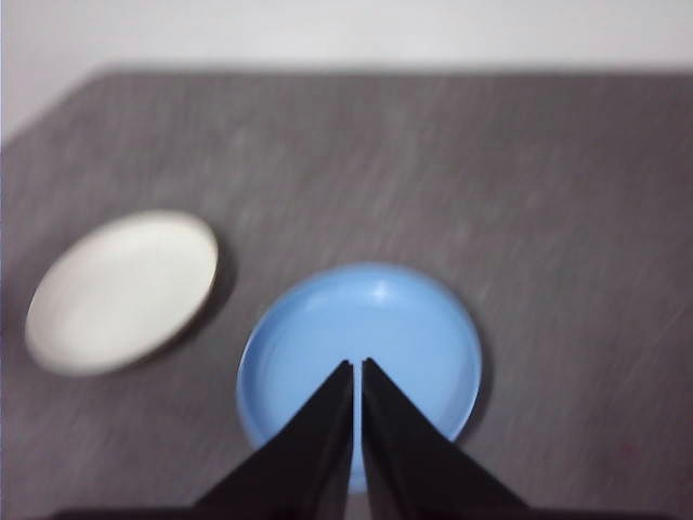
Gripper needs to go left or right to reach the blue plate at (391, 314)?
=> Right.
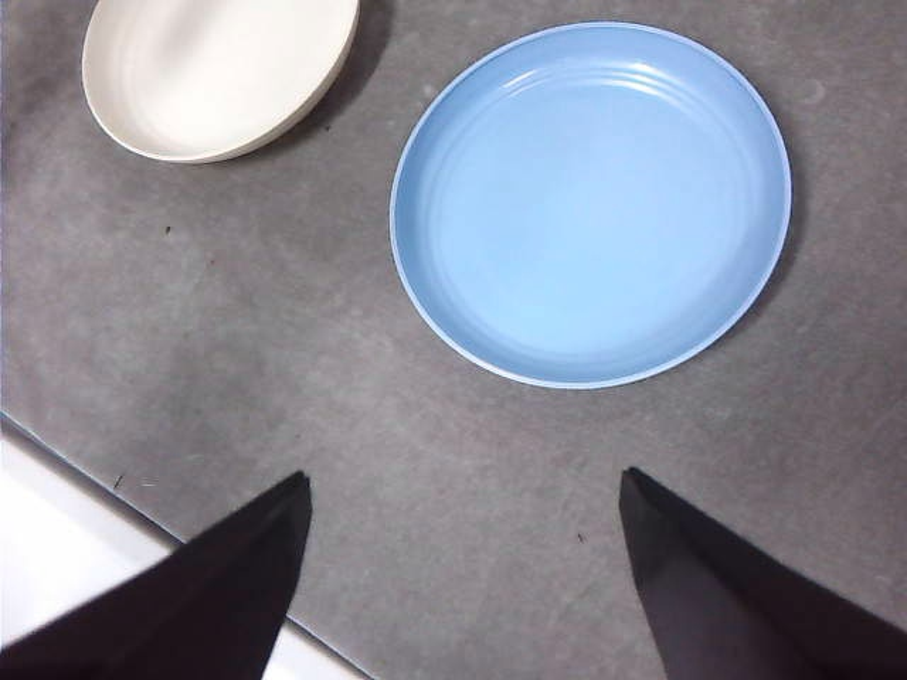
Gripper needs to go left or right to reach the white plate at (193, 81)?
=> Left.
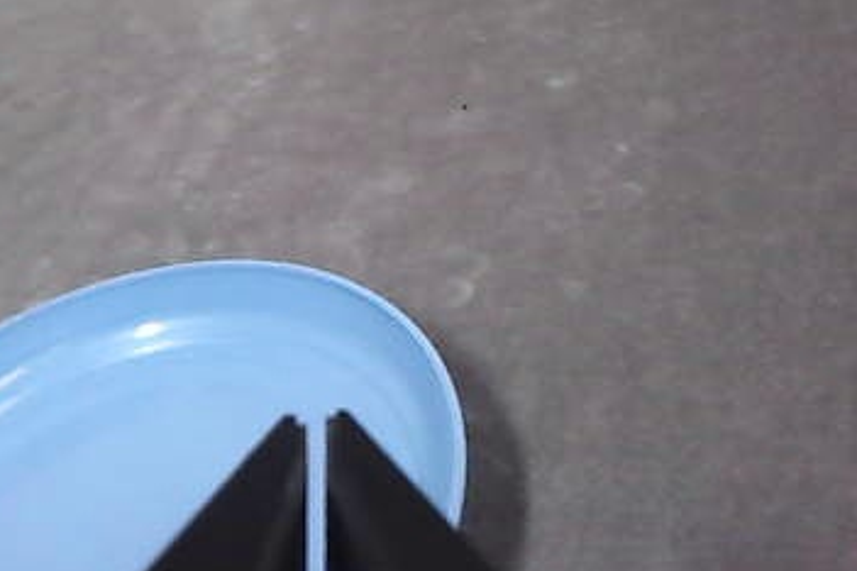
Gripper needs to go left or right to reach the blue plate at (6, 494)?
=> Left.
